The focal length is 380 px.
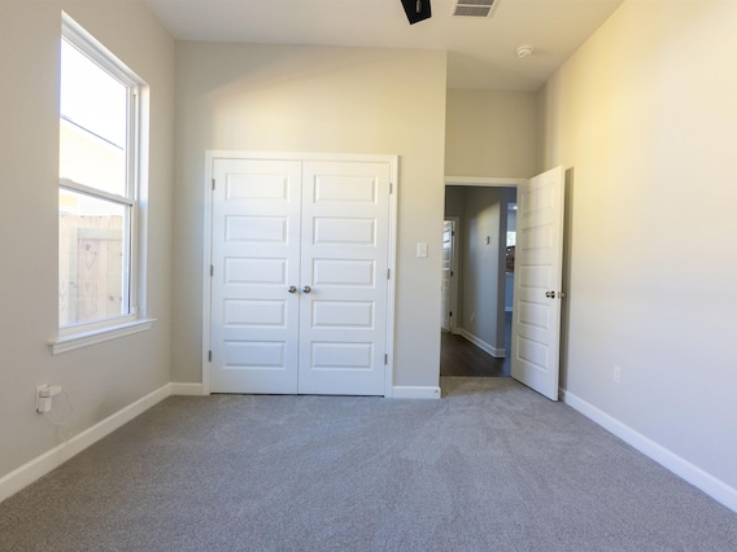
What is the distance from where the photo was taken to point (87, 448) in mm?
2244

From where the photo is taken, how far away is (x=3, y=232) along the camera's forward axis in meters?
1.71

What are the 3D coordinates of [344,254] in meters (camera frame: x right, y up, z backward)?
(-0.20, 0.18, -3.18)

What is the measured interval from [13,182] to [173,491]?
160 cm

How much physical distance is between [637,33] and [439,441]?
2899 mm

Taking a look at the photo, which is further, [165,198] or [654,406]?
[165,198]

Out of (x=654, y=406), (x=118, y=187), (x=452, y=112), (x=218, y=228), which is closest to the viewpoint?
(x=654, y=406)

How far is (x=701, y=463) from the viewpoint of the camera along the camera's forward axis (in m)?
1.92

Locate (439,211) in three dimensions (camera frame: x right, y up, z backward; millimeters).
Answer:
(592, 536, -3178)

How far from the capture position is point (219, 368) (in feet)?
10.6

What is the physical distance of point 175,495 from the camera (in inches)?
70.7

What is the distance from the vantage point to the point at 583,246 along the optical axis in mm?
2967

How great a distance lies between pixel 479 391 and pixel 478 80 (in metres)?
2.89

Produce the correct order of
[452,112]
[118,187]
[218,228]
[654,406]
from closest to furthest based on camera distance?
[654,406], [118,187], [218,228], [452,112]

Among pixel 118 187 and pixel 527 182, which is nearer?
pixel 118 187

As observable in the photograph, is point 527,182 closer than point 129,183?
No

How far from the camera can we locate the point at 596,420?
2731 mm

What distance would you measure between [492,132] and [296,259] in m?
2.29

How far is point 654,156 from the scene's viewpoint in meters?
2.26

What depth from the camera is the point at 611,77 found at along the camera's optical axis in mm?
2658

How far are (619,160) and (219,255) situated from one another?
3060 millimetres

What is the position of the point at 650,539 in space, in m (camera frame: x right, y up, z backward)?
(1.15, -1.08, -1.54)

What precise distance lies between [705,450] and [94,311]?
11.6ft
